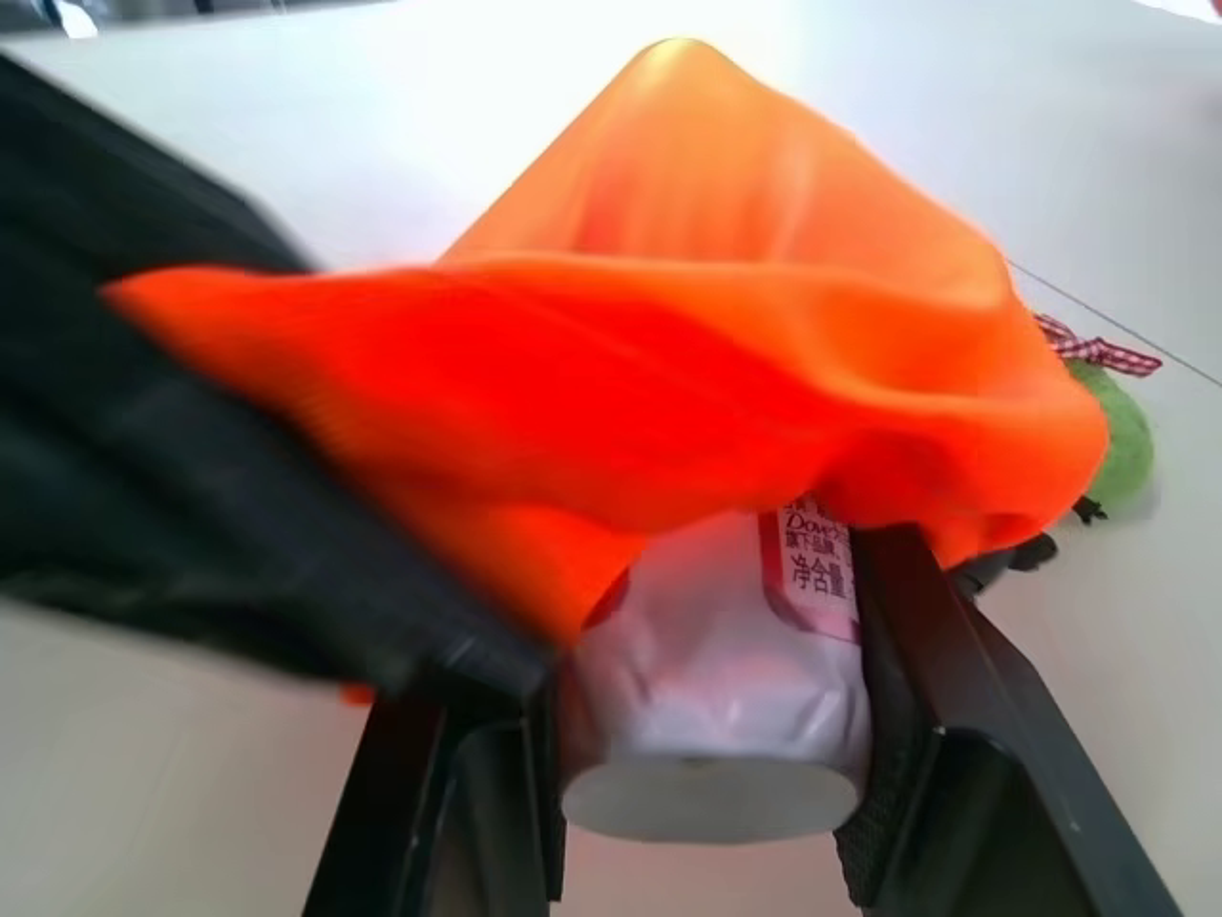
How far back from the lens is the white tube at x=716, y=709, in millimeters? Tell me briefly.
The white tube at x=716, y=709 is at a depth of 60 mm.
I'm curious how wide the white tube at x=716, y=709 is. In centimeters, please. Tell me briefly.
The width across the white tube at x=716, y=709 works out to 2.6 cm.
